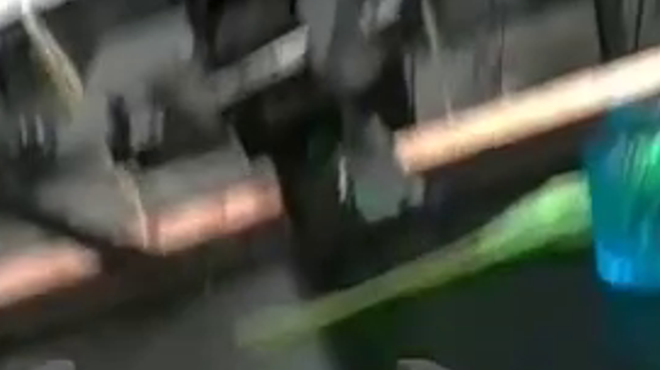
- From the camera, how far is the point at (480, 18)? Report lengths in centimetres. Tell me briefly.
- 342.5 cm or so.
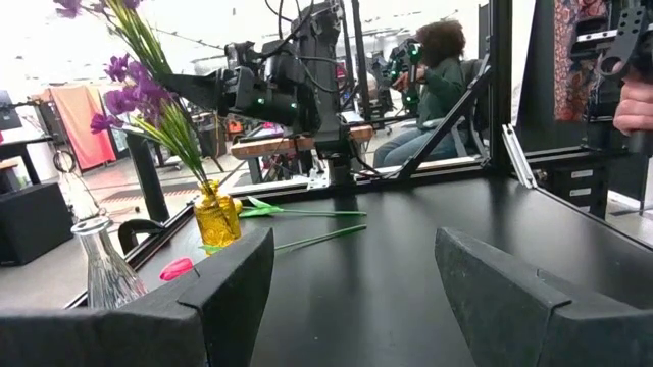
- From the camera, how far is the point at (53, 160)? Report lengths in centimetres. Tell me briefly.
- 355.9 cm or so.
